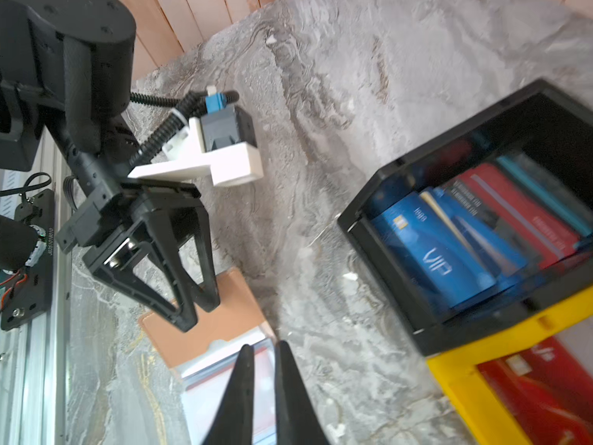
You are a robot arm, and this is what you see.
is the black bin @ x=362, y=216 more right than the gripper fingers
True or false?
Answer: True.
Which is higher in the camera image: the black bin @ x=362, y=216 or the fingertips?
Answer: The black bin @ x=362, y=216.
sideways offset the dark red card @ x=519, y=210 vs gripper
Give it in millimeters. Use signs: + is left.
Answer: -218
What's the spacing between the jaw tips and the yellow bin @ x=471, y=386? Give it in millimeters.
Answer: 162
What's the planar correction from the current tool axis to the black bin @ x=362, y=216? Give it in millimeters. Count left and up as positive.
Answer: -90, -20
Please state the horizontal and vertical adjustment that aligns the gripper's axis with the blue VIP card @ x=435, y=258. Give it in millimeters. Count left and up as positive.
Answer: -150, -47
